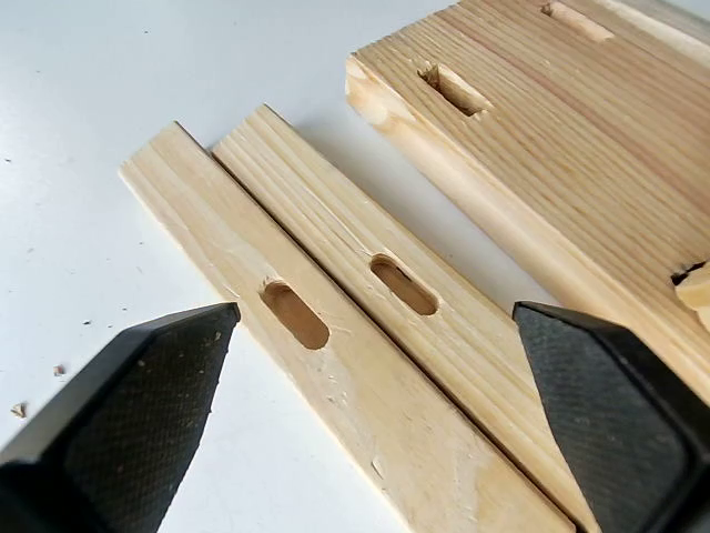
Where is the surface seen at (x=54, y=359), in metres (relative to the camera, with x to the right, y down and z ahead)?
(-0.122, 0.028, 0.131)

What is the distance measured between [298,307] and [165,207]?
78mm

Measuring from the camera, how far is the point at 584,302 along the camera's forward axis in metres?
0.128

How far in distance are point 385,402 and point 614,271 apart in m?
0.093

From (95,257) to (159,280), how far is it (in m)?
0.033

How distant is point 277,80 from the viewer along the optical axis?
196 mm

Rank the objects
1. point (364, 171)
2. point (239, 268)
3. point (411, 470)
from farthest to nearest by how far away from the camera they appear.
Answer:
1. point (364, 171)
2. point (239, 268)
3. point (411, 470)

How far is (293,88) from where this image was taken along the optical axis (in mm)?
194

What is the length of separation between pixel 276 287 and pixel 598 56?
191 mm

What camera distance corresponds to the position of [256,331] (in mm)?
124

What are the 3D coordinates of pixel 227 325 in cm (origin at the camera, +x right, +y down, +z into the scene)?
(-3.8, 1.0, 9.2)

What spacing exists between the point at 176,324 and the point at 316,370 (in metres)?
0.053

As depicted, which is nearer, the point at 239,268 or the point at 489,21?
the point at 239,268

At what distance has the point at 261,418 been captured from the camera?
0.404ft

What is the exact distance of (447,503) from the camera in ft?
0.329

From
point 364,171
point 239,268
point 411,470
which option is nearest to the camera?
point 411,470

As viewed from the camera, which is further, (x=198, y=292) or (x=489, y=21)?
(x=489, y=21)

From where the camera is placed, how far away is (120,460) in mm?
56

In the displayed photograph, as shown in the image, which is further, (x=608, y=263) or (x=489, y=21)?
(x=489, y=21)

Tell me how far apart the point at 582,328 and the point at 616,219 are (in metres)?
0.086

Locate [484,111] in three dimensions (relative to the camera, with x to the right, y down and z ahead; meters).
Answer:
(0.053, -0.079, 0.152)

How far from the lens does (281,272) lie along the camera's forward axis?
0.424 ft

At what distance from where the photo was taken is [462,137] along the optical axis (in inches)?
5.74
